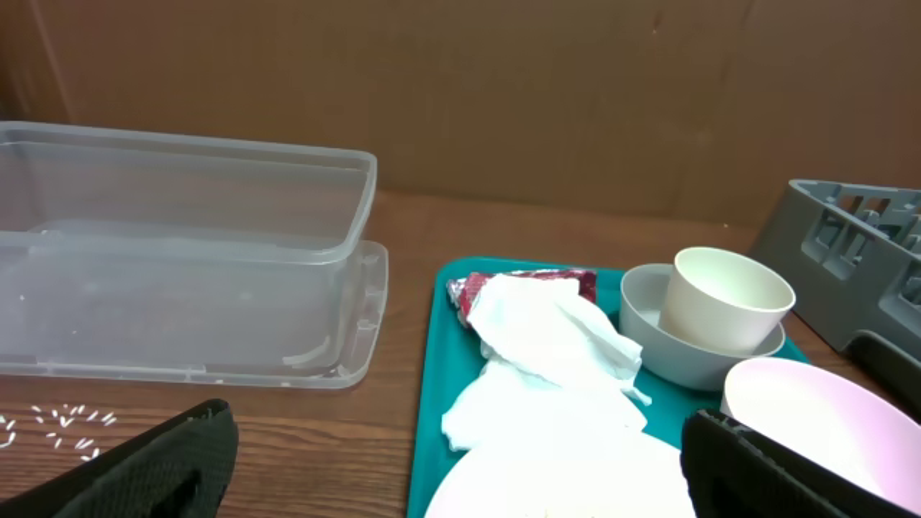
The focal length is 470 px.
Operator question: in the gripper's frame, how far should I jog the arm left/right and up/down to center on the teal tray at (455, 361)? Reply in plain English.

To center the teal tray at (455, 361) on the tool axis, the gripper moves 0.2 in left and 5.8 in down.

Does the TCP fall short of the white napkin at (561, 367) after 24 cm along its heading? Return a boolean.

False

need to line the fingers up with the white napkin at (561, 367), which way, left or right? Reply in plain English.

With the gripper as reference, the white napkin at (561, 367) sits to the right.

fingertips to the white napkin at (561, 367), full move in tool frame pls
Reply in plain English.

In the end effector's own frame, reaching the white napkin at (561, 367) takes a move of 2.7 in right, 5.3 in down and 7.2 in forward.

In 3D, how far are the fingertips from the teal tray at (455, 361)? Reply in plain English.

Right now, the teal tray at (455, 361) is 10.0 in from the gripper tips.

